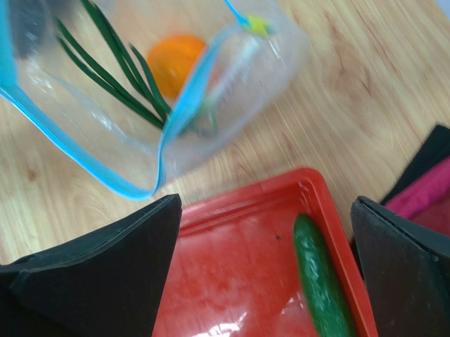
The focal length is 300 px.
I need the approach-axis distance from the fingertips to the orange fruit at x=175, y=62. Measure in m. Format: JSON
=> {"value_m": 0.250}
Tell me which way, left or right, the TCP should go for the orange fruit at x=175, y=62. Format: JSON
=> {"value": "left"}
